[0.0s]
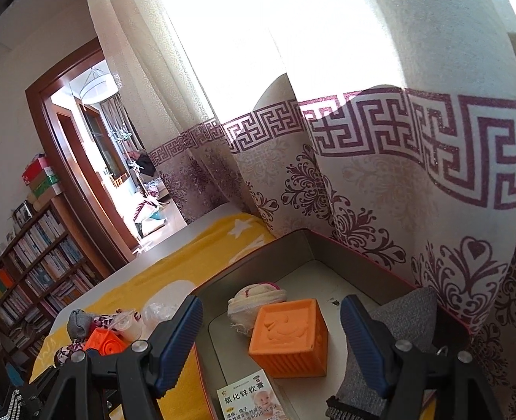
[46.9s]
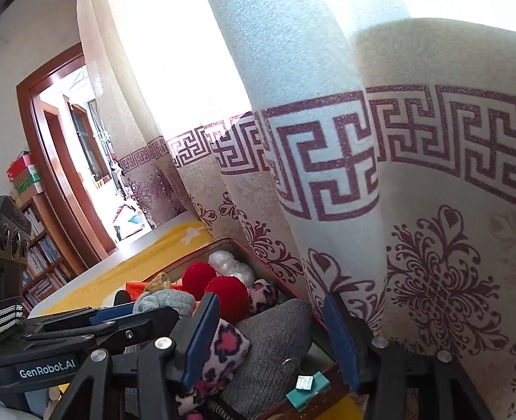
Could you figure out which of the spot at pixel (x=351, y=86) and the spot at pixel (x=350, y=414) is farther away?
spot at pixel (x=350, y=414)
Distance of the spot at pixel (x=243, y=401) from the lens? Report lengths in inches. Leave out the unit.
4.4
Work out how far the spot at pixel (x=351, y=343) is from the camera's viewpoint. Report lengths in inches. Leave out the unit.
2.8
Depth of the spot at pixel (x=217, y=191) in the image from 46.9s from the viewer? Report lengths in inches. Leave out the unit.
15.2
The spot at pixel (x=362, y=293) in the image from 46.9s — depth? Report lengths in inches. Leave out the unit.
4.2
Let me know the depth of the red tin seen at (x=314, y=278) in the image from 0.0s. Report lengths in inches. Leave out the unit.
11.1
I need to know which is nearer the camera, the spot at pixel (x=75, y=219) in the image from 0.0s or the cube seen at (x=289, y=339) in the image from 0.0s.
cube seen at (x=289, y=339) in the image from 0.0s
